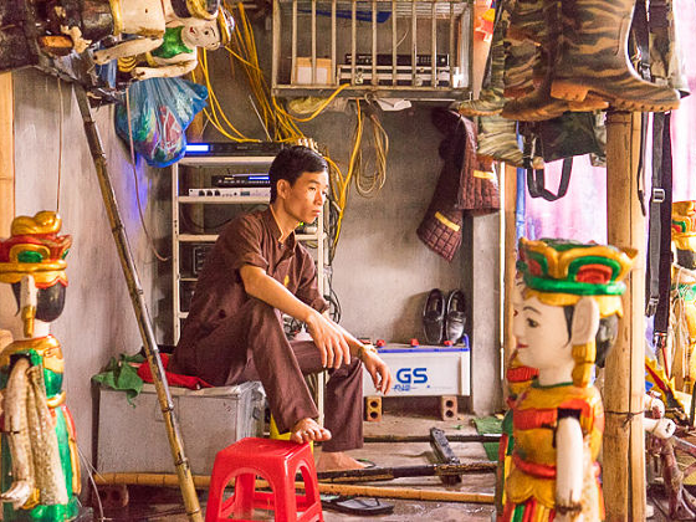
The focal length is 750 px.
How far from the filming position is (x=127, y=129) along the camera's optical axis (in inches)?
146

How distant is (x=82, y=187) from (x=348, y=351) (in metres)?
1.39

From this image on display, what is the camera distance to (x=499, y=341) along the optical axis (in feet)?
16.4

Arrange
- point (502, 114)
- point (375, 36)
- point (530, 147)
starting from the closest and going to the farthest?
point (502, 114), point (530, 147), point (375, 36)

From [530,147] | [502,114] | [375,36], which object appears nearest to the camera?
[502,114]

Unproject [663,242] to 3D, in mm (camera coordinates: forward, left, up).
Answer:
(2461, -1028, 59)

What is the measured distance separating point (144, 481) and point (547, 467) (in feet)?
6.81

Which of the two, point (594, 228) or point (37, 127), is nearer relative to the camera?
point (37, 127)

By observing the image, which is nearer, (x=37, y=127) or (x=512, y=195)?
(x=37, y=127)

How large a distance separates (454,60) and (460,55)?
5cm

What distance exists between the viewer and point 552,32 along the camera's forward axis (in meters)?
2.11

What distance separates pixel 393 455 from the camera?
4.03 metres

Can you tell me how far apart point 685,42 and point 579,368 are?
11.3 feet

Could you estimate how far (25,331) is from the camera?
1.76 meters

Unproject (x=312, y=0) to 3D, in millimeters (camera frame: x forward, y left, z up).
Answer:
(4426, 208, 1528)

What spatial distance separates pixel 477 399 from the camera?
5.03m

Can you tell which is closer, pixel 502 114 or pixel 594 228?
pixel 502 114

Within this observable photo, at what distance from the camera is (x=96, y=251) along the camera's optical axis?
134 inches

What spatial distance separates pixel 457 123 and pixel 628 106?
288 centimetres

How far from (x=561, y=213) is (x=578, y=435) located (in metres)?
3.36

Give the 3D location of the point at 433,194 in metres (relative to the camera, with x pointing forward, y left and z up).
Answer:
(5.17, -0.58, 0.46)

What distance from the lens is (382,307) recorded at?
5211 millimetres

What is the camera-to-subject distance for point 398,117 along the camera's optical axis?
5141 millimetres
